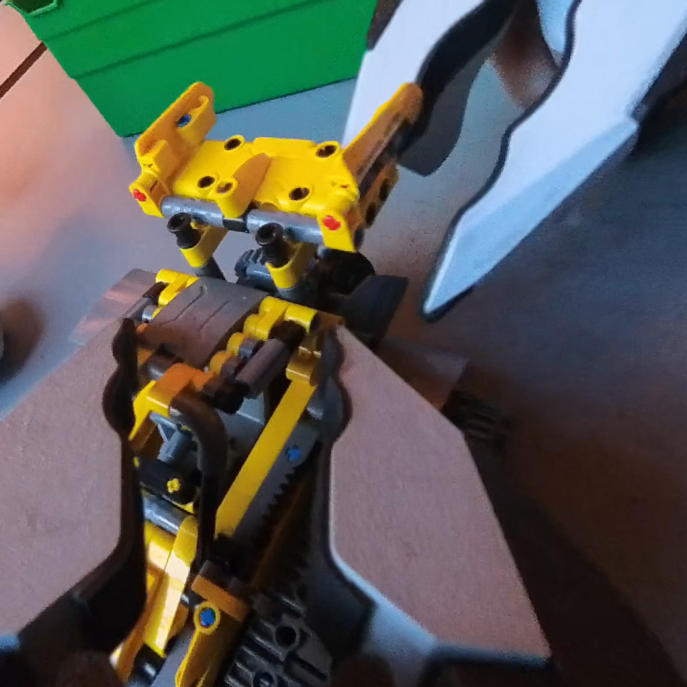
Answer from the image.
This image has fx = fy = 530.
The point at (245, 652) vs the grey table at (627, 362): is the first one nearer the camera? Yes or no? Yes.
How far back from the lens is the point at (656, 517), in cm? Approx. 18.4 centimeters.
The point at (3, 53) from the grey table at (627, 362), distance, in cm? Approx. 59.6 centimeters.
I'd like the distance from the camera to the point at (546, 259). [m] Approx. 0.243 meters.
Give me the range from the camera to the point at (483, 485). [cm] Approx. 8.9 centimeters.
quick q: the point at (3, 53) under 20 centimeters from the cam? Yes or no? No.
